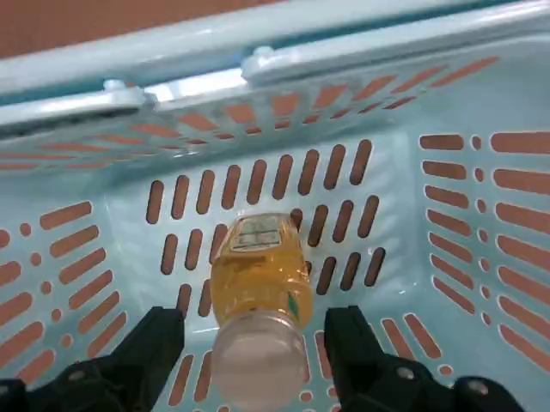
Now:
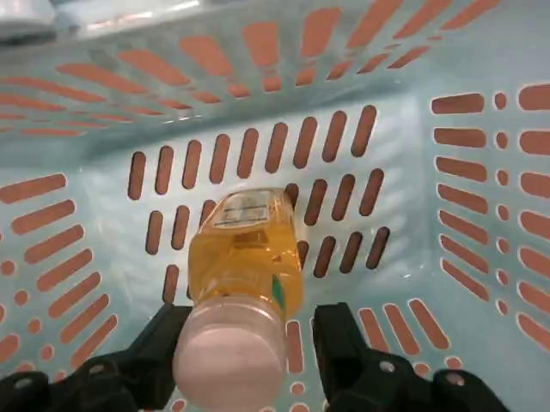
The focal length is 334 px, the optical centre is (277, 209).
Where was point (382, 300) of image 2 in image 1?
[380, 315]
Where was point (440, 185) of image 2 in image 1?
[429, 211]
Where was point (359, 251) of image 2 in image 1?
[358, 270]
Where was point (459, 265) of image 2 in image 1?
[448, 282]
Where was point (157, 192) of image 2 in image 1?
[173, 217]
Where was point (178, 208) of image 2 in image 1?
[192, 231]
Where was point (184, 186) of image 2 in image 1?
[198, 211]
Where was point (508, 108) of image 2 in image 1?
[483, 149]
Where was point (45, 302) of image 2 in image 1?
[75, 319]
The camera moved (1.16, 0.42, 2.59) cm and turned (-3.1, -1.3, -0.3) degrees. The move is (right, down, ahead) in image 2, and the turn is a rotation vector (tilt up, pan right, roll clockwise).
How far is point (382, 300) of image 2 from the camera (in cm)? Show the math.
Match in image 1: (380, 315)
Lens distortion: small
Without the rotation = (380, 315) rotated by (3.1, 1.3, 0.3) degrees = (386, 297)
Disparity in x = 386 - 382 = 4 px, too small to triangulate
Depth ≈ 26.6 cm
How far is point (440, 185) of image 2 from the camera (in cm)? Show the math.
Match in image 1: (429, 211)
Lens distortion: small
Without the rotation = (429, 211) rotated by (3.1, 1.3, 0.3) degrees = (438, 194)
Disparity in y = 194 - 185 = 9 px, too small to triangulate
Depth ≈ 22.9 cm
